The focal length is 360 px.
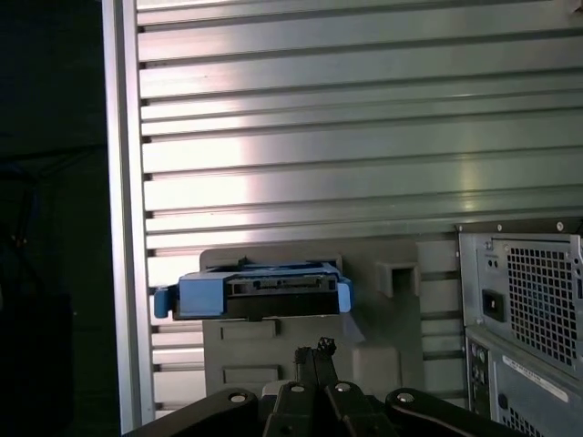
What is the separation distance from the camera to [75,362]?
1.174 m

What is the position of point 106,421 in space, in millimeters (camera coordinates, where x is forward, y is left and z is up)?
(1163, 600, -648)

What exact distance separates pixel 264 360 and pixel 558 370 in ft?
0.780

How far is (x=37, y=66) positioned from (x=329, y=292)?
58.33 inches

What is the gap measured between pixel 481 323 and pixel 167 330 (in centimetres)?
30.9

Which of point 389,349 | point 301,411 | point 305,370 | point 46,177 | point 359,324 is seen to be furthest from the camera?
point 46,177

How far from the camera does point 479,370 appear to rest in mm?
323

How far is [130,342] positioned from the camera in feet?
1.221

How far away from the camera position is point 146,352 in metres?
0.371

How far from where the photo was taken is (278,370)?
13.80 inches

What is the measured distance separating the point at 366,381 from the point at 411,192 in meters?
0.207

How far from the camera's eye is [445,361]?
1.171 ft

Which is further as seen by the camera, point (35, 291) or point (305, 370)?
point (35, 291)

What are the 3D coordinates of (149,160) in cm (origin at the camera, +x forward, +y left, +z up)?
(37.8, 14.8, 6.6)

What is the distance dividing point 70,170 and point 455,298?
49.62 inches

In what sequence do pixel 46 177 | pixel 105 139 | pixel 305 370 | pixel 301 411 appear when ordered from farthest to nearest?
pixel 105 139 → pixel 46 177 → pixel 305 370 → pixel 301 411

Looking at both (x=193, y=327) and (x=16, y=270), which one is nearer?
(x=193, y=327)

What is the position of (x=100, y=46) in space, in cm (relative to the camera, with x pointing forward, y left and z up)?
(122.3, 65.0, 60.5)

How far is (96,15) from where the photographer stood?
4.042 feet

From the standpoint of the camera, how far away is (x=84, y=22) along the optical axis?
48.58 inches

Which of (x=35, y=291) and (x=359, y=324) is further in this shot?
(x=35, y=291)

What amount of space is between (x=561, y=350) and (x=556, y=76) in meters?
0.282

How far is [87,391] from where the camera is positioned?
3.834 feet
